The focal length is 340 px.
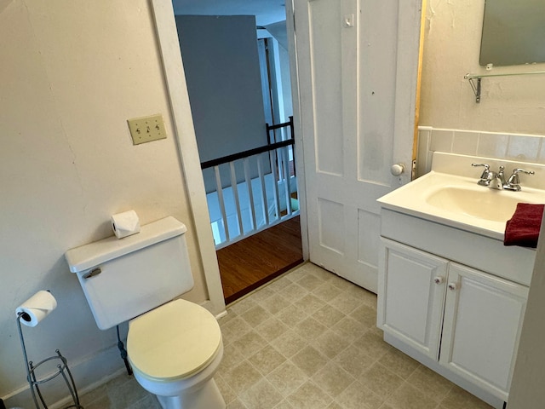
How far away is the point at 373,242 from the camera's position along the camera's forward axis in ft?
6.66

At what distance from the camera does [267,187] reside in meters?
4.90

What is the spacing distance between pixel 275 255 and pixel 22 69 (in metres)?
1.98

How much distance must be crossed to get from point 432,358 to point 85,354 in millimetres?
1648

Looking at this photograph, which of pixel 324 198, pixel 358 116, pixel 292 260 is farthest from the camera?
pixel 292 260

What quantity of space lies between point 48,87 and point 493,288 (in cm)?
186

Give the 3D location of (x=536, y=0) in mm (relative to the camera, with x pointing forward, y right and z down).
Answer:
(1245, 967, -748)

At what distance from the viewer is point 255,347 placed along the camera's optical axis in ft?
6.11

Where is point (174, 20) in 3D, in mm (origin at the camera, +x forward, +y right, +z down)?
(1566, -454, -847)

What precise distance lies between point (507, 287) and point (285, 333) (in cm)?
115

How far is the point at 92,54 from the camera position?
4.63 ft

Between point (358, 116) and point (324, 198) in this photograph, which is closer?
point (358, 116)

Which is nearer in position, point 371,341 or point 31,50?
point 31,50

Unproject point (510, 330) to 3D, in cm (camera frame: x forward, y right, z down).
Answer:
(122, 85, 45)

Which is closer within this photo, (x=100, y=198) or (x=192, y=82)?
(x=100, y=198)

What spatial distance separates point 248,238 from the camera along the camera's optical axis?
3.05 m

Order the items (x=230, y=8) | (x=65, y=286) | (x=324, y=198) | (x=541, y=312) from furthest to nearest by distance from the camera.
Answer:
(x=230, y=8) → (x=324, y=198) → (x=65, y=286) → (x=541, y=312)

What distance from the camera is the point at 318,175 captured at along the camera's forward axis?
2215 mm

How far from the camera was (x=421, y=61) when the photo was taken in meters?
1.58

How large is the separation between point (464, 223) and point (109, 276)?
143 cm

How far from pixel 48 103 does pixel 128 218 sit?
562mm

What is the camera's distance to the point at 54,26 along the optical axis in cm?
132

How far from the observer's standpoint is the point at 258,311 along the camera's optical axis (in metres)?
2.14
